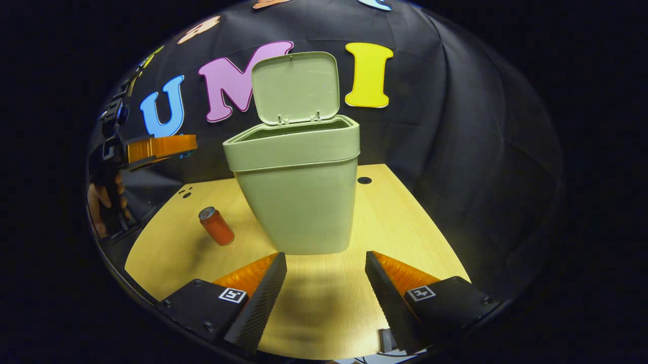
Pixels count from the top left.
When the point at x=415, y=264 and the point at x=452, y=171 are compared by distance to the camera, the closer is the point at x=415, y=264.
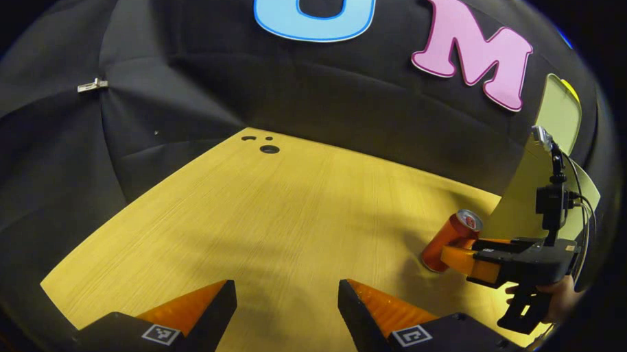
When the point at x=353, y=129 and the point at x=364, y=205 are compared by distance to the camera, the closer is the point at x=364, y=205.
